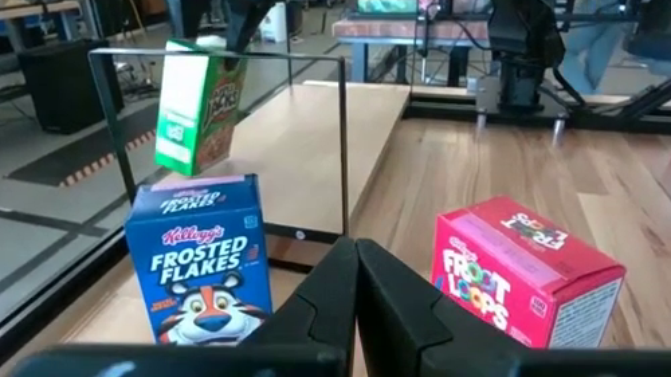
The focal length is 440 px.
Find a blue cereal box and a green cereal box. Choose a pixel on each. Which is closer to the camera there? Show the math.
Blue cereal box: at (196, 239), depth ≈ 23.4 cm
Green cereal box: at (201, 87), depth ≈ 36.1 cm
Comparison: 23.4 < 36.1
Answer: blue cereal box
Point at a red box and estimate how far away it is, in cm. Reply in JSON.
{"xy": [521, 273], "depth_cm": 18.0}
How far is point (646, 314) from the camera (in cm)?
31.0
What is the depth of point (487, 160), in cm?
54.8
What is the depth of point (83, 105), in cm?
312.8
